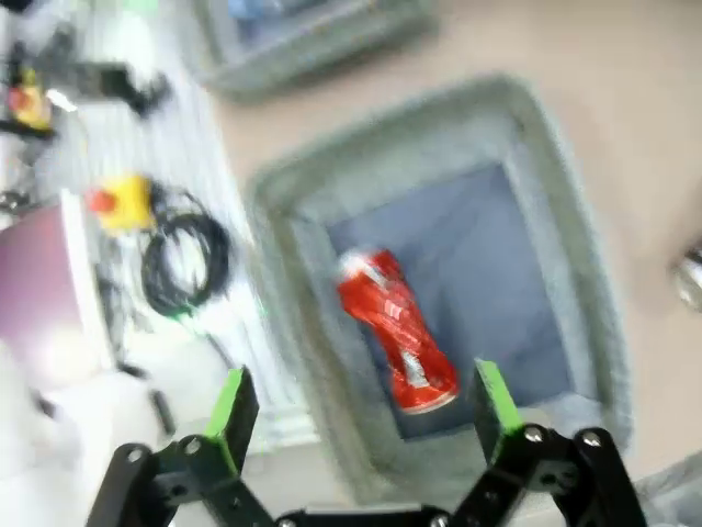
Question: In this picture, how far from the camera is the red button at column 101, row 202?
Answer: 0.503 m.

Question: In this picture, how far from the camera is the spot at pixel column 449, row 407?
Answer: 0.318 m.

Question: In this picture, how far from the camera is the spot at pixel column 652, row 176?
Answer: 0.274 m.

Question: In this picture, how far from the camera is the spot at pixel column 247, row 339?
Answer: 0.527 m.

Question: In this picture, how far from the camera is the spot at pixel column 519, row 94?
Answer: 0.229 m.

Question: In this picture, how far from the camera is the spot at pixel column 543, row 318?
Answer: 0.298 m.

